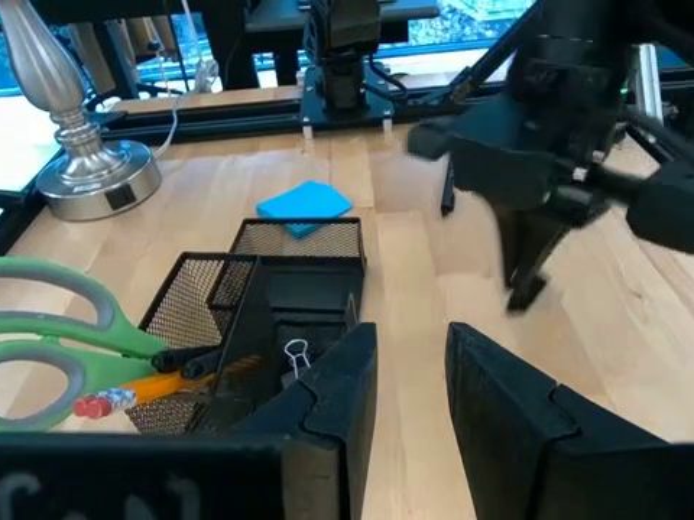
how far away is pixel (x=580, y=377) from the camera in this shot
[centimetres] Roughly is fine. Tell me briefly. 32 cm or so.
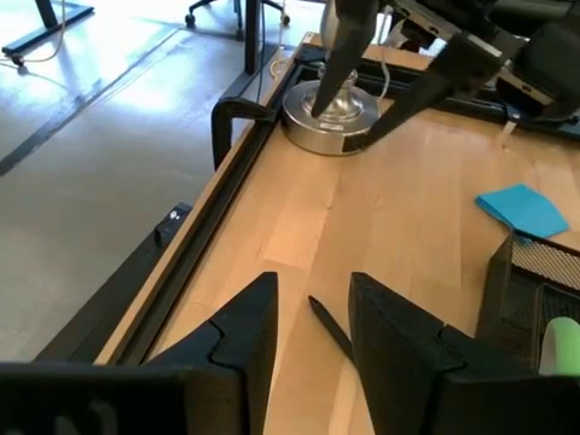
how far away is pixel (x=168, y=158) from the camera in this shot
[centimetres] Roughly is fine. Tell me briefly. 177 cm or so.
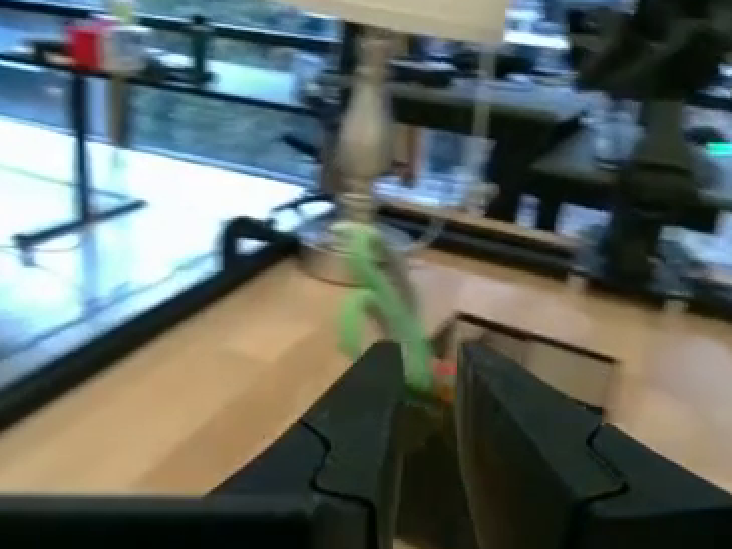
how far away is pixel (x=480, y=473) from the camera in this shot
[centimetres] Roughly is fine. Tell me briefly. 9 cm or so.
